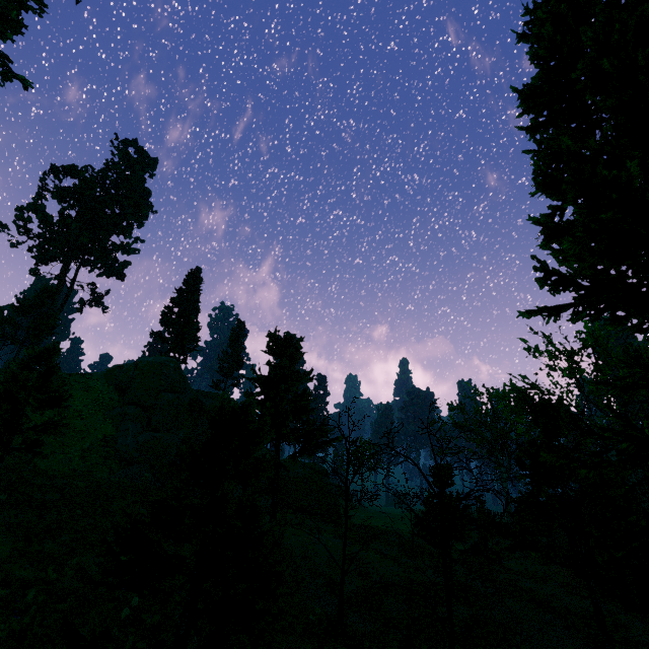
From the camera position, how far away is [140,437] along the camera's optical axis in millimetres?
24250

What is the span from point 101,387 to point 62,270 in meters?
24.5

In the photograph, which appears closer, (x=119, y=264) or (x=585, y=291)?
(x=585, y=291)

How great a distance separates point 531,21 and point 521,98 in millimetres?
5013

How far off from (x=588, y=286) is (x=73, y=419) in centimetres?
3117

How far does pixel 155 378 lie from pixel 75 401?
226 inches

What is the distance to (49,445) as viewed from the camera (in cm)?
2172

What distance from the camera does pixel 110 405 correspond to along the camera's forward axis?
87.3ft

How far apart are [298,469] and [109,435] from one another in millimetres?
16479

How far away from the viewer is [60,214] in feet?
153

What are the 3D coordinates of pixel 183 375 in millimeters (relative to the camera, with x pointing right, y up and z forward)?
(-12942, -4685, 29688)

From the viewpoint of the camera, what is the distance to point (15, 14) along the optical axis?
21.1 m

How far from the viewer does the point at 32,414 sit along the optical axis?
23.1 metres

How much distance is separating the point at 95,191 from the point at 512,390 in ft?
195

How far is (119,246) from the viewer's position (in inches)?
1900

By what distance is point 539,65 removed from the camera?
1183cm

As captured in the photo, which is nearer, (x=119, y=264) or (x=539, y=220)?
(x=539, y=220)

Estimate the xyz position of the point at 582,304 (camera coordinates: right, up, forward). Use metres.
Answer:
(7.38, 0.57, 9.28)

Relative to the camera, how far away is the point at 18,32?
71.7 ft

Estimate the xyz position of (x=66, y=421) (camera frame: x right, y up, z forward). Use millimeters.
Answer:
(-18876, -7083, 23734)
